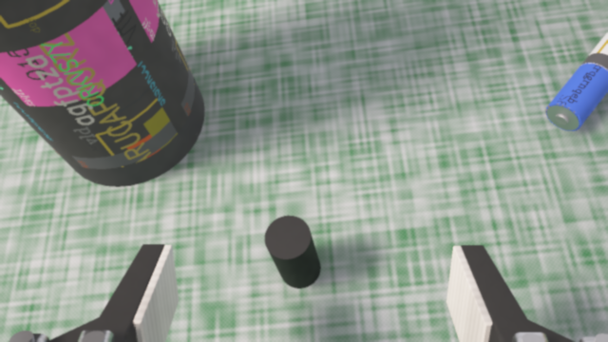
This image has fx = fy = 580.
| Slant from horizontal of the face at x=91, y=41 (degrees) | 90 |
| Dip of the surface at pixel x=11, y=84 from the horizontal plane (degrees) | 90 |
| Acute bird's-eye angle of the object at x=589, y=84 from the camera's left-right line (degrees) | 48 |
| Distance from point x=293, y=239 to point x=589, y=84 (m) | 0.129 |
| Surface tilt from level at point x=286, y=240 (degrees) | 0 |
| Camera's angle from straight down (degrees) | 30 |
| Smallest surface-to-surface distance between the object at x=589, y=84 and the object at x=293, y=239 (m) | 0.105 |
